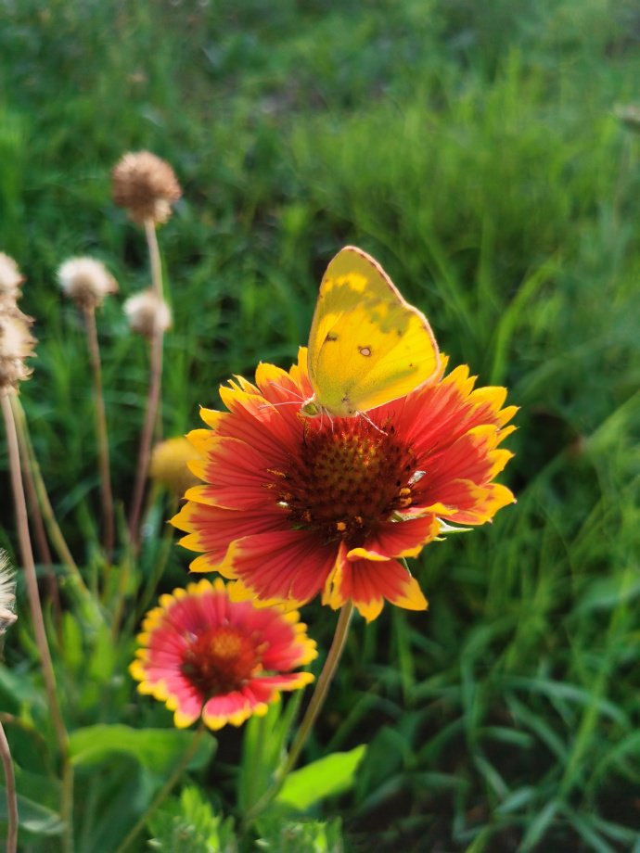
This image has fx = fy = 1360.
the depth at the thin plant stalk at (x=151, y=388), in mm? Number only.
327

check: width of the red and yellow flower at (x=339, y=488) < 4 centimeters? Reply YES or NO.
NO

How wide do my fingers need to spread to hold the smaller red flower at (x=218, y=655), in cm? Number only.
3.8

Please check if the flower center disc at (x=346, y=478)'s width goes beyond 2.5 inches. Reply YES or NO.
NO

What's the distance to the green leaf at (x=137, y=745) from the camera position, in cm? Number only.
28.7

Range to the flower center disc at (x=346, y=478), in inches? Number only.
10.1

